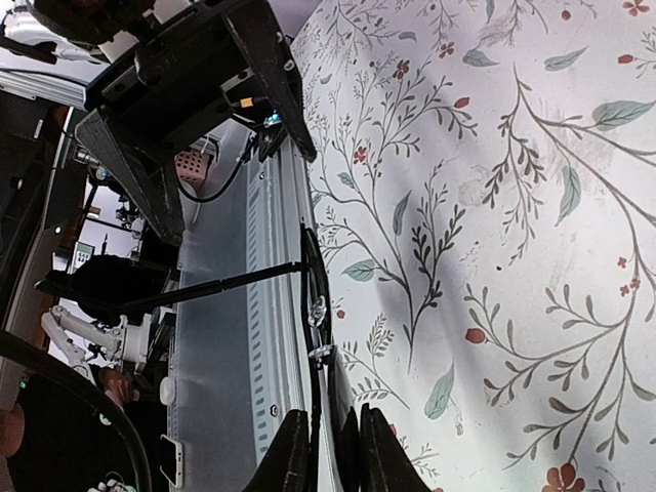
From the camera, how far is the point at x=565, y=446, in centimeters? 9.5 cm.
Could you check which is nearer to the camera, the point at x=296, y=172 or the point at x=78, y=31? The point at x=78, y=31.
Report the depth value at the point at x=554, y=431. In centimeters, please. 10.2 cm.
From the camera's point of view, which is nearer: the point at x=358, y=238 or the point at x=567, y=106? The point at x=567, y=106.
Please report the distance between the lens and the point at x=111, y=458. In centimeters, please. 62.4 cm.
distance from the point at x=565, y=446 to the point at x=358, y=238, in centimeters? 17.8 cm.
